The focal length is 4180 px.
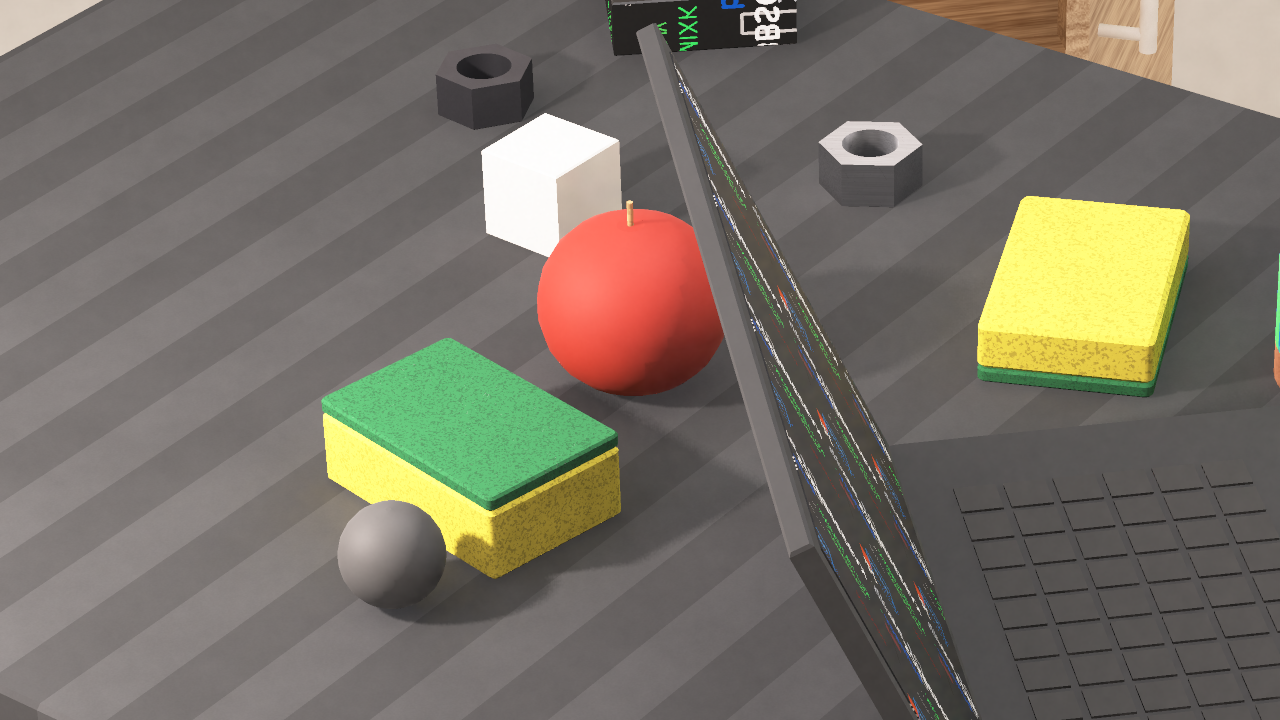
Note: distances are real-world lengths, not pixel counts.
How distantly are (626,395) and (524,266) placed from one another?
0.123m

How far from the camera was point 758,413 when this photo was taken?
1.270 m

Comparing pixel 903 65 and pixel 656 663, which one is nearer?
pixel 656 663

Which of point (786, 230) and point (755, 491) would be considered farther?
point (786, 230)

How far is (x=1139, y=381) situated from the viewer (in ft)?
5.375

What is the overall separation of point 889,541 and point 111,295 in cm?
44.7

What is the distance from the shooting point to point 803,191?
1.792m

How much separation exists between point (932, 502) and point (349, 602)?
0.723ft

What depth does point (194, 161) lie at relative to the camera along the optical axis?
1.832 meters

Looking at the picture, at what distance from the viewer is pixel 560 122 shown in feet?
5.793

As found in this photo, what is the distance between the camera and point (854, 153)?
1798mm

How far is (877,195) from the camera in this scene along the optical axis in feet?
5.823

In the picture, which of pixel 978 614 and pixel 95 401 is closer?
pixel 978 614

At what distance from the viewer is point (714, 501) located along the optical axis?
1.590m

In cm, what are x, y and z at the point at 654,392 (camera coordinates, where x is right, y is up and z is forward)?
(0.6, -1.3, 164.1)

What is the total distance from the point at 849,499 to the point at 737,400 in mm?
295

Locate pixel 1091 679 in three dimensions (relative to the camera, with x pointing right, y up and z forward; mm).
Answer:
(158, -112, 1462)
